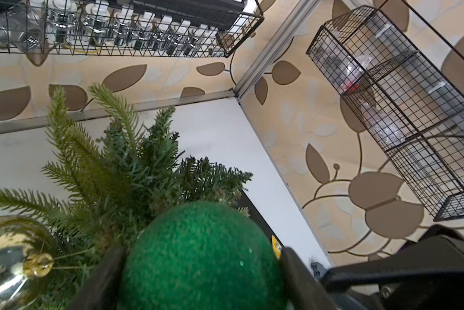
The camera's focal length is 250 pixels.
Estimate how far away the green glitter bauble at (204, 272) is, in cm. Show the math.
Physical span ≈ 4.8 cm
Edges: (122, 272), (282, 272)
Span in pixels = 282 - 122 = 160 px
Distance = focal length * physical span / span in pixels = 250 * 4.8 / 160 = 7.5 cm
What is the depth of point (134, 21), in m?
0.272
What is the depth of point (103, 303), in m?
0.064
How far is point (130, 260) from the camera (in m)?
0.078
